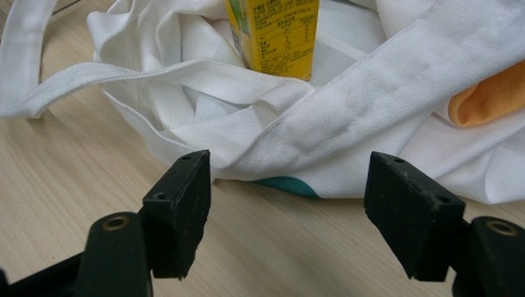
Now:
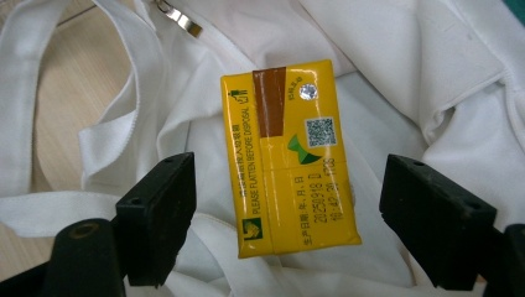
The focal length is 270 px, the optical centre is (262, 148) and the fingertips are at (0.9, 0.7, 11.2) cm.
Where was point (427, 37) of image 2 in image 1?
out of view
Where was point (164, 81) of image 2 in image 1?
out of view
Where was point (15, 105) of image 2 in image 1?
[23, 64]
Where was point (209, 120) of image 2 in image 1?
[198, 21]
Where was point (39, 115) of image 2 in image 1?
[43, 73]
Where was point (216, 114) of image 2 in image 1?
[202, 10]
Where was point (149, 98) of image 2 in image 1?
out of view
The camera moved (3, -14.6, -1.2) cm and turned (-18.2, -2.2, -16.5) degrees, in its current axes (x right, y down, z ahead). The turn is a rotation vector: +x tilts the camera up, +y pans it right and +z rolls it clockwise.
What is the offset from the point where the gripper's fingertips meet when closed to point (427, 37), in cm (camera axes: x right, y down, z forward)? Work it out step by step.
Same point in image 1: out of view, so can't triangulate
Estimated depth ≈ 16.3 cm
Right of the camera ≈ 10.1 cm
Down from the camera ≈ -6.8 cm
From the fingertips = (right, down, depth) - fingertips = (10.1, -6.8, 16.3) - (0.9, 0.7, 11.2) = (9.2, -7.5, 5.1) cm
Between the fingers? no
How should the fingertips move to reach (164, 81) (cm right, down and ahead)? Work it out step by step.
Same point in image 1: out of view, so can't triangulate
Estimated depth ≈ 16.2 cm
Right of the camera = (x - centre x) · depth / focal length = (164 - 262) · 16.2 / 270 = -5.9 cm
Down from the camera = (y - centre y) · depth / focal length = (81 - 148) · 16.2 / 270 = -4.0 cm
From the fingertips = (right, down, depth) - fingertips = (-5.9, -4.0, 16.2) - (0.9, 0.7, 11.2) = (-6.8, -4.7, 5.0) cm
Between the fingers? no
